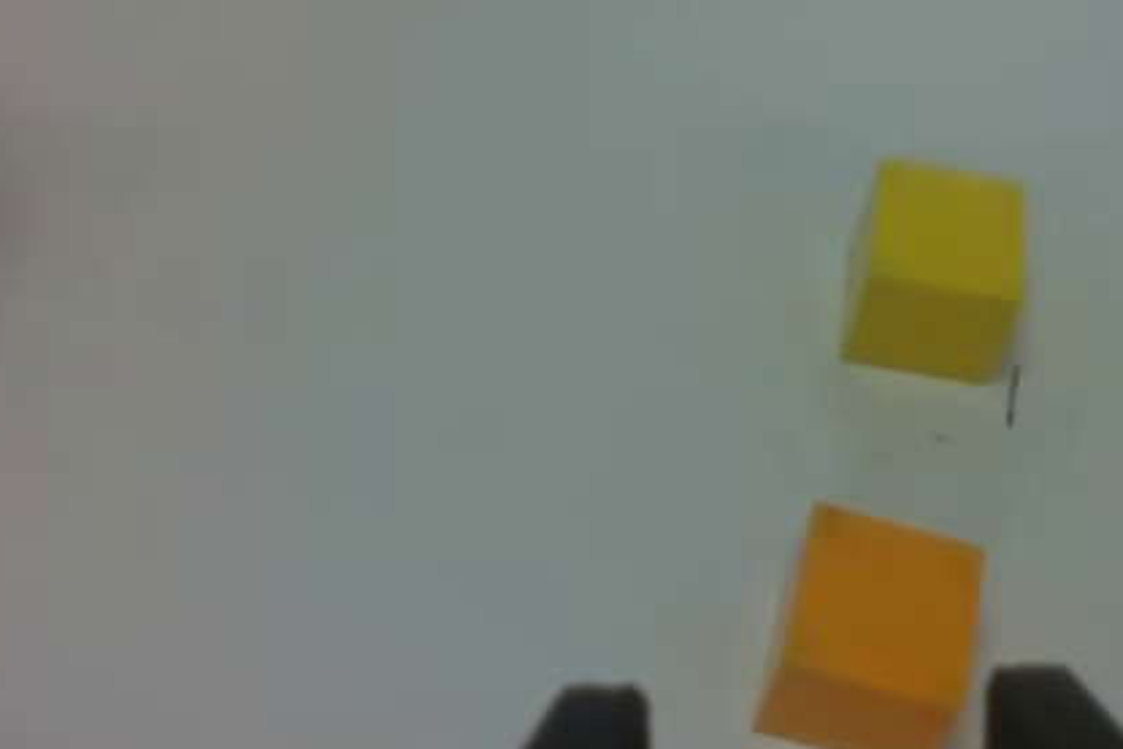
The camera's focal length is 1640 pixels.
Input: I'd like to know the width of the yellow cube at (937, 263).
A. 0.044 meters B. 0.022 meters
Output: A.
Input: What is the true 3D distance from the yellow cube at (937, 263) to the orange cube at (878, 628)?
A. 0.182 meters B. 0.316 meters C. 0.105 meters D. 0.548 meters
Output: C.
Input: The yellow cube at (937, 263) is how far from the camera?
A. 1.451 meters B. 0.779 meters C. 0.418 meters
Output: C.
